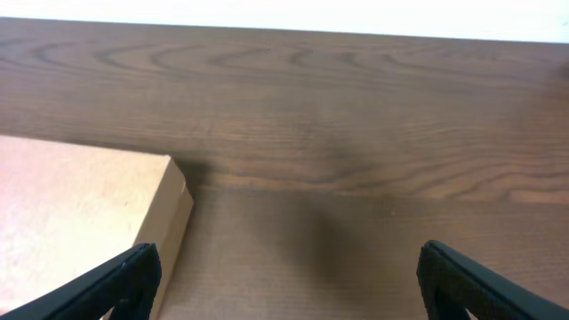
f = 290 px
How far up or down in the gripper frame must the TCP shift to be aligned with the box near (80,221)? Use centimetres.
down 6.6 cm
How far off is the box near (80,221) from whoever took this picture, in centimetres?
22.2 cm
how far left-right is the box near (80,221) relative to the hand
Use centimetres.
left 15.7 cm
